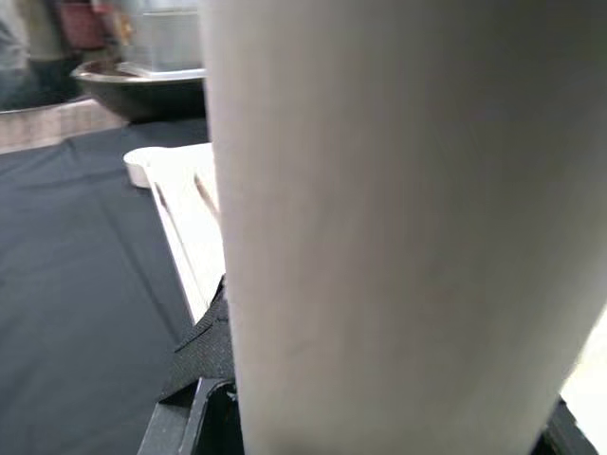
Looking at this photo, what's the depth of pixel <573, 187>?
Looks like 4.4cm.
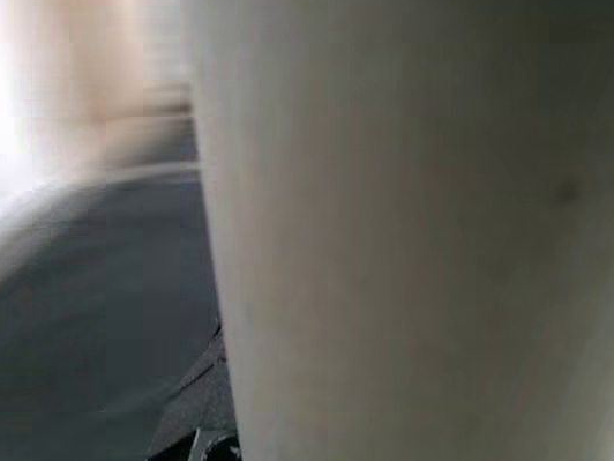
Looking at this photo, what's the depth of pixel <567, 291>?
Looks like 4.7cm.
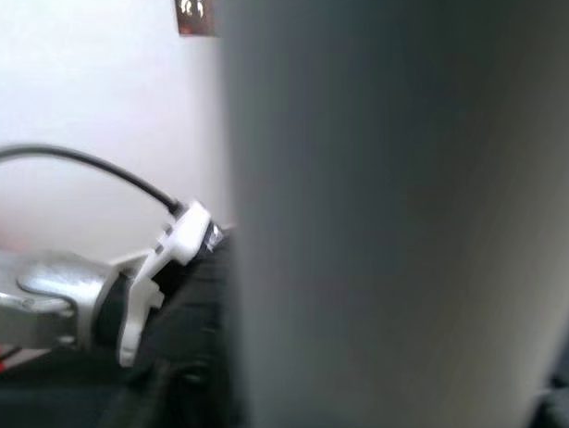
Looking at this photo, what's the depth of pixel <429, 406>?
Looks like 6.3cm.
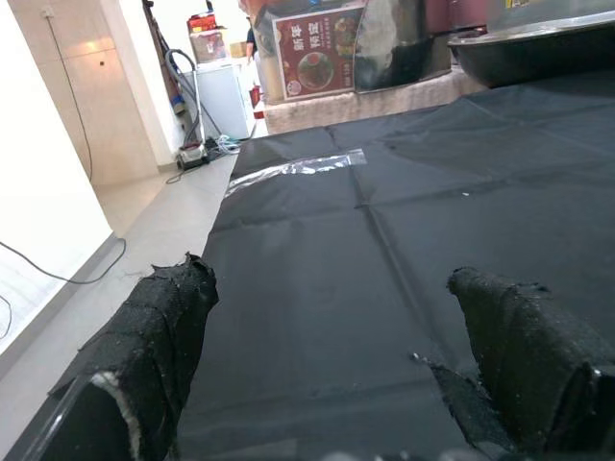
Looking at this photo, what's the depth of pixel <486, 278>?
Looks like 9.0cm.
